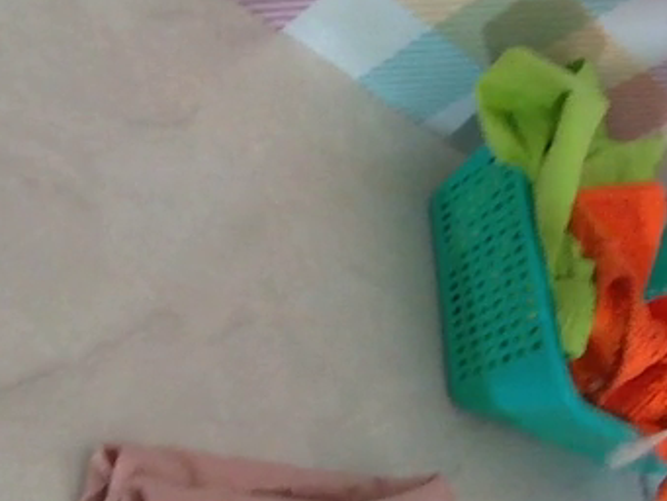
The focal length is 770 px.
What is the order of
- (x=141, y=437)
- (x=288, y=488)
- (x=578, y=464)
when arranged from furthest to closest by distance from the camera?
(x=578, y=464) → (x=288, y=488) → (x=141, y=437)

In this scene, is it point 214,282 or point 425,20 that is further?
point 425,20

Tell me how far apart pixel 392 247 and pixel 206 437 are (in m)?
0.255

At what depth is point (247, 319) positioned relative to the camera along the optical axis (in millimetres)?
456

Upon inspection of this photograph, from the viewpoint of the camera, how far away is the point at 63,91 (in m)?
0.412

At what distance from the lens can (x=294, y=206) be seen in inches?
20.96

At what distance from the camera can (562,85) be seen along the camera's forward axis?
524mm

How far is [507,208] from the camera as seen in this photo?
57.6cm

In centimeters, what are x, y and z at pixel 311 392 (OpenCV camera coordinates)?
(-1.4, 8.8, 47.7)

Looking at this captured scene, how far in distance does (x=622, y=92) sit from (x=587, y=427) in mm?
324

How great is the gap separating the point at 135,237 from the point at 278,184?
139 mm

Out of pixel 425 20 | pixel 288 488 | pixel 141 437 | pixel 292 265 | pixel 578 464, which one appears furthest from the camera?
pixel 578 464

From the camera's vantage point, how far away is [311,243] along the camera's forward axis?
531 mm

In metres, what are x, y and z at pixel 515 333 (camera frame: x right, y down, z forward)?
(0.121, 0.057, 0.541)

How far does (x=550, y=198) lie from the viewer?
1.748ft

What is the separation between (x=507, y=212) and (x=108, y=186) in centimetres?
29.5

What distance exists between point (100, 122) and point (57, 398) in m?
0.164

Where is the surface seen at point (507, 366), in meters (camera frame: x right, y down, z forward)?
(0.116, 0.080, 0.541)

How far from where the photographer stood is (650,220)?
641mm

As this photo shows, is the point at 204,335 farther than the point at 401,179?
No

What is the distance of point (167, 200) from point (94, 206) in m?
0.053

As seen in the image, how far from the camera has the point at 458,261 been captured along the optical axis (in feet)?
2.015

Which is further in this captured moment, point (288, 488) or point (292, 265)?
point (292, 265)
